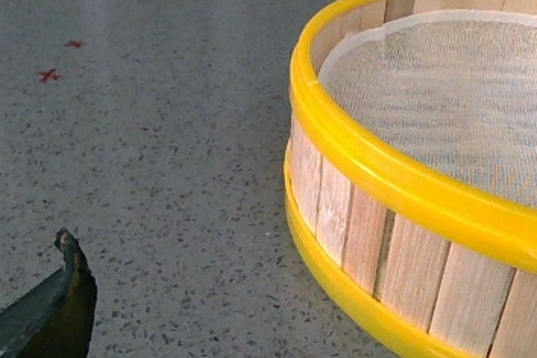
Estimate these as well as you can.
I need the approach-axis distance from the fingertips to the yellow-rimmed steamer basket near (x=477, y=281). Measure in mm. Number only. 47
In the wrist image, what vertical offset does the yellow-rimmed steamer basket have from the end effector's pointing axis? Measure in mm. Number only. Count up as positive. -43
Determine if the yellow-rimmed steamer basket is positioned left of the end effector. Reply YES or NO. NO
